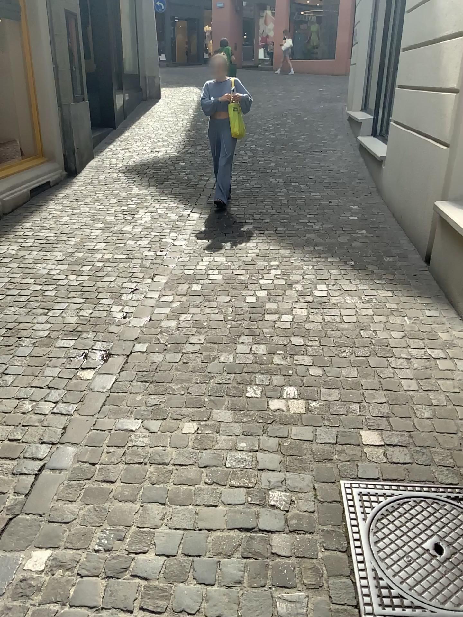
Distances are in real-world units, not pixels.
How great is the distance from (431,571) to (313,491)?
475 millimetres

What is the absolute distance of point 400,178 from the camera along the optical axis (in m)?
4.98

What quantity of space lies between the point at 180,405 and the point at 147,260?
6.93 feet

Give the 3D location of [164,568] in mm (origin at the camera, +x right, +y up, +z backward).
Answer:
(-218, -876, -1683)

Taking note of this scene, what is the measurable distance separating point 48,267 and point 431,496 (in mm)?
3365

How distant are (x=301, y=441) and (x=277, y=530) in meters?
0.50

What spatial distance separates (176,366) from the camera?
112 inches

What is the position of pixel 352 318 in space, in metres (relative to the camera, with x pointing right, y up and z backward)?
(0.79, -0.11, -3.35)

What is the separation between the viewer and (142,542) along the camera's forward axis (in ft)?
5.83

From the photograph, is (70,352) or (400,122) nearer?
(70,352)

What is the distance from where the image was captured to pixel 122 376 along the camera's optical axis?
276 cm

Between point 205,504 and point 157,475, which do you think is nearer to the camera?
point 205,504

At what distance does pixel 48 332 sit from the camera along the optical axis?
319 cm

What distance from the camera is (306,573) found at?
1.66 meters

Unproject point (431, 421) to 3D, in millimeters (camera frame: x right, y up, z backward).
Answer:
(923, -551, -2354)

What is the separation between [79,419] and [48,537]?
669mm

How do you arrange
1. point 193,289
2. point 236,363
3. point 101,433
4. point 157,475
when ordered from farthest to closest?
point 193,289 → point 236,363 → point 101,433 → point 157,475

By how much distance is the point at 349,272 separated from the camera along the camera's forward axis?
13.3 ft

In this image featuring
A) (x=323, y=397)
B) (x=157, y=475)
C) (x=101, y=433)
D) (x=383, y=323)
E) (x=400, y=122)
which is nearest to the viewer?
(x=157, y=475)

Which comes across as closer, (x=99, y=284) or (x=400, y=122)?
(x=99, y=284)

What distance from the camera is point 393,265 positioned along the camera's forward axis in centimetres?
421

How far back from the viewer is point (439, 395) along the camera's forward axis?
2539 mm

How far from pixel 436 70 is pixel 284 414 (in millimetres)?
3348
